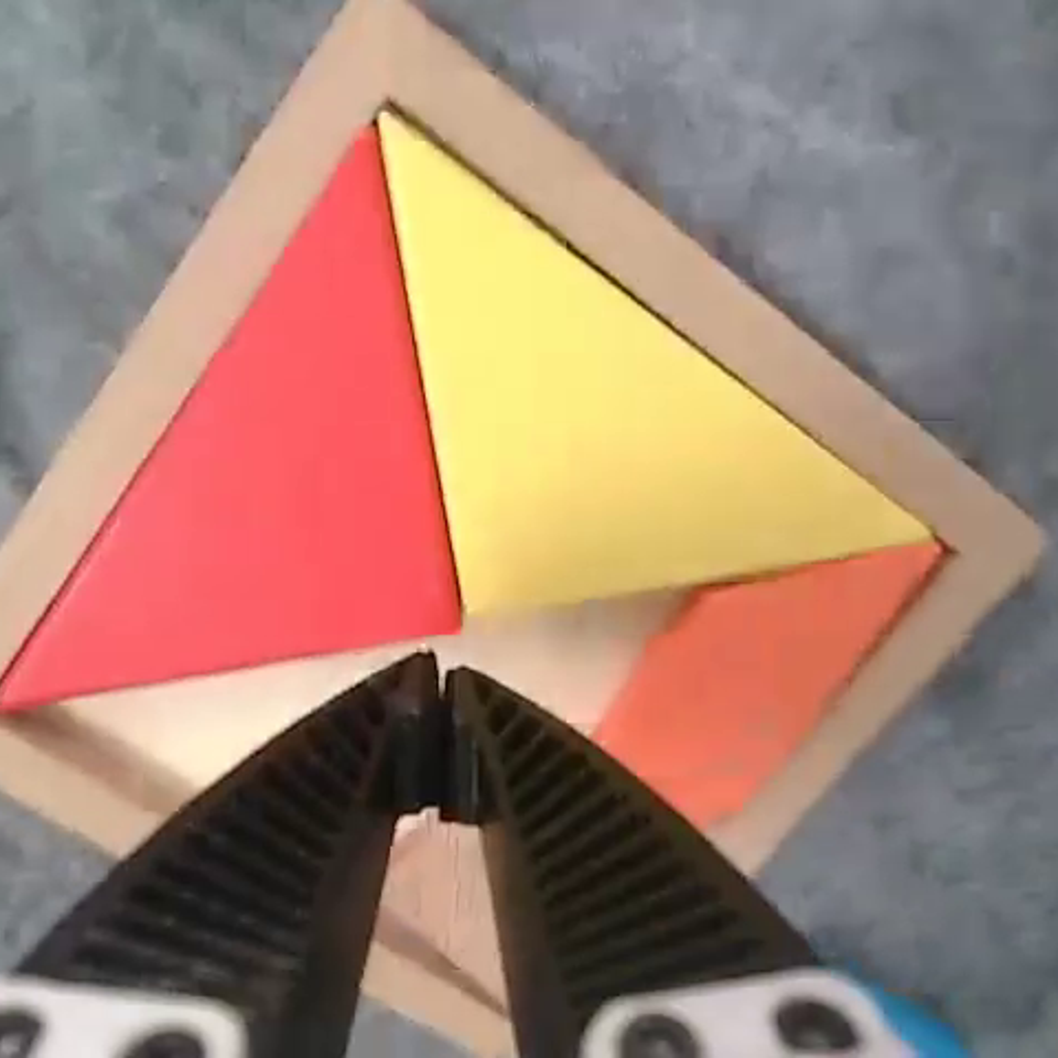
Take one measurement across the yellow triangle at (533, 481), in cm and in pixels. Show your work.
Actual span: about 4.5 cm
Opposite edges: (459, 577), (659, 320)
Span in the image = sqrt((659 - 459)^2 + (577 - 320)^2) = 326 px
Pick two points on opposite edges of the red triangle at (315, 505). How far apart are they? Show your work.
Actual span: about 4.5 cm
Opposite edges: (178, 415), (457, 599)
Span in the image = sqrt((457 - 178)^2 + (599 - 415)^2) = 334 px
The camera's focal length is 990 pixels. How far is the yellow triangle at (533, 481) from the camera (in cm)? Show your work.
Distance = focal length * actual span / span in the image = 990 * 4.5 / 326 = 13.7 cm
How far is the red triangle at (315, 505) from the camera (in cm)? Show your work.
Distance = focal length * actual span / span in the image = 990 * 4.5 / 334 = 13.3 cm
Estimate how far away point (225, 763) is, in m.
0.155
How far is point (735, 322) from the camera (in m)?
0.134
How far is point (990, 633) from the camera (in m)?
0.159
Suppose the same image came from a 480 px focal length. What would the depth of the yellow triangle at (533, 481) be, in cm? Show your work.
Distance = focal length * actual span / span in the image = 480 * 4.5 / 326 = 6.6 cm
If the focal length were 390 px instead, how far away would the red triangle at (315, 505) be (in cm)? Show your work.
Distance = focal length * actual span / span in the image = 390 * 4.5 / 334 = 5.3 cm
